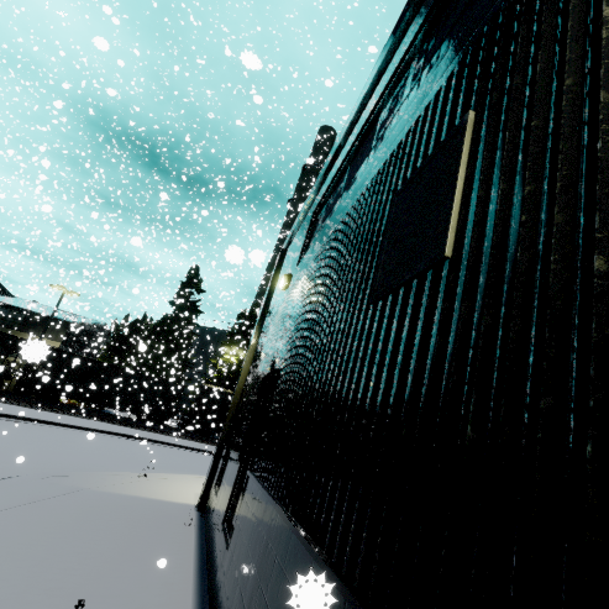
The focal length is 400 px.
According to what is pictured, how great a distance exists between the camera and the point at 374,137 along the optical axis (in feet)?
19.1

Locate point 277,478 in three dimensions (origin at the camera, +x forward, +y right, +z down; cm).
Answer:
(403, -26, 177)

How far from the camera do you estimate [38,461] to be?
1300cm

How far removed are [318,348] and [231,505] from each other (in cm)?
414

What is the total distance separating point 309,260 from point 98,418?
97.4ft

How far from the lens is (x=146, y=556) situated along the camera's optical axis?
6.55 metres

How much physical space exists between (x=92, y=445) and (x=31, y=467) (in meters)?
7.75

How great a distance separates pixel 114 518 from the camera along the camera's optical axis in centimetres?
812

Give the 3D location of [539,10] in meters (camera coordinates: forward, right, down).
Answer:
(1.97, 1.22, -1.52)

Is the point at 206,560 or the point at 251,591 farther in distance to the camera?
the point at 206,560

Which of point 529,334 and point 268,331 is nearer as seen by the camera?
point 529,334

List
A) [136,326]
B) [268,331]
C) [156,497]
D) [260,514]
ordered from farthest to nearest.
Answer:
[136,326]
[156,497]
[268,331]
[260,514]

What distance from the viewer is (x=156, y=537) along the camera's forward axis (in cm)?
752

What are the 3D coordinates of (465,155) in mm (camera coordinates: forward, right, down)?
(2210, 931, -861)

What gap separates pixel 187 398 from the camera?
52095 millimetres

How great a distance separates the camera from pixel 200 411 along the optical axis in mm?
39566

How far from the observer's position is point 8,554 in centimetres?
557

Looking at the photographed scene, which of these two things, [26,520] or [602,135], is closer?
[602,135]

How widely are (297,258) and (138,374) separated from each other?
3283 cm

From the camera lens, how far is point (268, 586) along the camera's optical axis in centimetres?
314

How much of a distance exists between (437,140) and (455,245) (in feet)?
3.85

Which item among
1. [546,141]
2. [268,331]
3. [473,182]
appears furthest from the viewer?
[268,331]

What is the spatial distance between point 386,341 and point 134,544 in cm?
682
